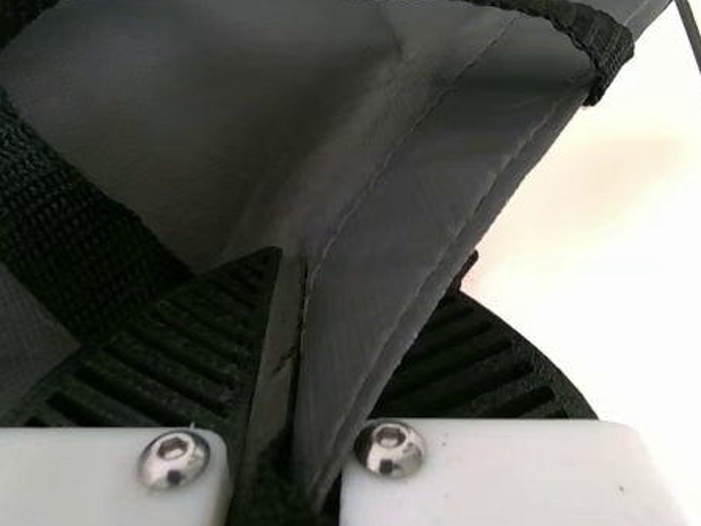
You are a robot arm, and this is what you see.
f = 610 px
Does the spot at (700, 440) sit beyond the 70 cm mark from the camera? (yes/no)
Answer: no
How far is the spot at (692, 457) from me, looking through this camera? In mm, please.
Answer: Around 418 mm.
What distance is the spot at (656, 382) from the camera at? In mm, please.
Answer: 414 mm or so.
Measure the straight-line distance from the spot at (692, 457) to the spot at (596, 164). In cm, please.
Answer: Estimated: 20.9 cm.
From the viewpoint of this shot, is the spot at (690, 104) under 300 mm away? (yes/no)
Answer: no
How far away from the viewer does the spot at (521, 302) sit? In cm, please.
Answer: Maybe 37.7 cm.
